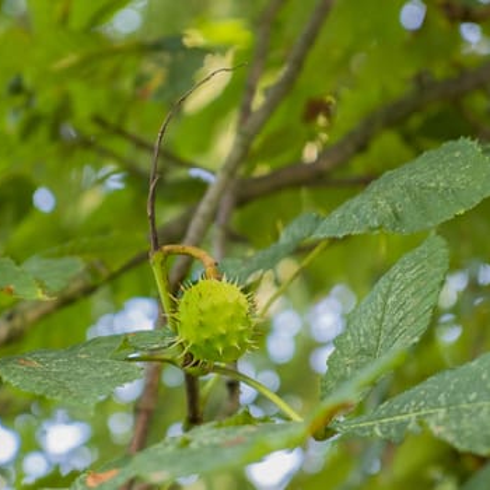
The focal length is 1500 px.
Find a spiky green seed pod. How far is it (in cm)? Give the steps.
Pixel: (214, 321)
Edge pixels: (199, 282), (233, 360)
Span in the image = √((233 - 199)² + (360 - 282)²) = 85 px
Real span ≈ 4.5 cm
Distance = focal length · real span / span in the image = 1500 · 4.5 / 85 = 79.4 cm
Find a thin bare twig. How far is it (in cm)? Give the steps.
Pixel: (157, 153)
Edge pixels: (150, 251), (217, 69)
Span in the image = √((217 - 150)² + (251 - 69)²) = 194 px
Real span ≈ 10.1 cm
Distance = focal length · real span / span in the image = 1500 · 10.1 / 194 = 78.1 cm
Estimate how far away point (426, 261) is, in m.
0.81
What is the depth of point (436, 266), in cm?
79.9
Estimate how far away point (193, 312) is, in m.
0.80
